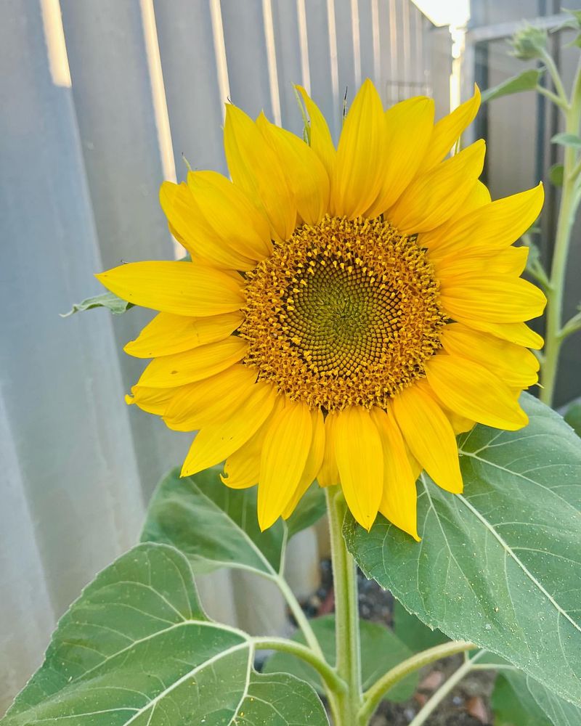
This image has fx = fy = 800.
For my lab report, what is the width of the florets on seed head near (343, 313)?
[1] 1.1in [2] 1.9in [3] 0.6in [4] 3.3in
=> 4
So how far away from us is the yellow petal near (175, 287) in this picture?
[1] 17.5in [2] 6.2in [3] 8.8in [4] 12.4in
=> 4
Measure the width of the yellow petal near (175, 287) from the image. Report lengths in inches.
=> 0.8in.
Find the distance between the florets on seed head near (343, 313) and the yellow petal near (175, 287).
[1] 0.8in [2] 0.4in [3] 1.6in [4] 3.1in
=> 4
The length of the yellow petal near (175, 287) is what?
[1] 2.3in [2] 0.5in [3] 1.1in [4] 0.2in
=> 1
